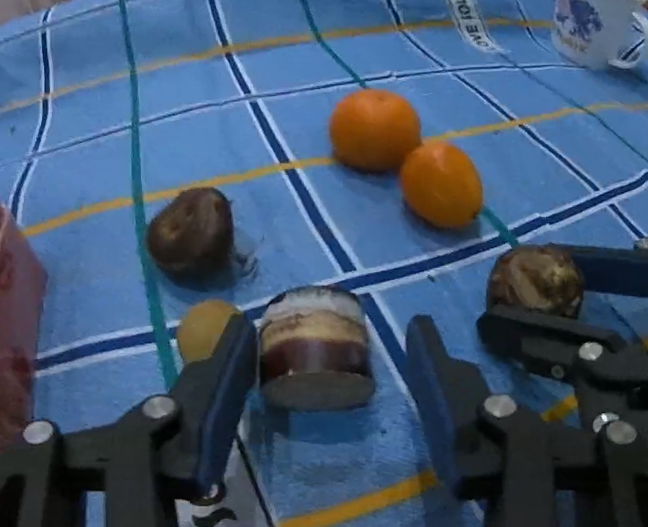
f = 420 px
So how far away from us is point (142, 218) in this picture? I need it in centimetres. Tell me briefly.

Point (142, 218) lies at roughly 18.6 cm from the camera.

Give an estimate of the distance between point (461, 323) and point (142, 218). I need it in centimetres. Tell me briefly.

Going straight from point (461, 323) to point (142, 218) covers 14.9 cm.

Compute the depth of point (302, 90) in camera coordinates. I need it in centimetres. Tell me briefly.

Seen from the camera, point (302, 90) lies at a depth of 26.2 cm.

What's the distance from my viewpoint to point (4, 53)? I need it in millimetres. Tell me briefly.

In this image, the depth of point (4, 53) is roughly 254 mm.

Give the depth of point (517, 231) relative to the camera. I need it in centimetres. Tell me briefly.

In camera coordinates, point (517, 231) has a depth of 18.3 cm.

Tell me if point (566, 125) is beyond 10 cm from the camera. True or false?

true

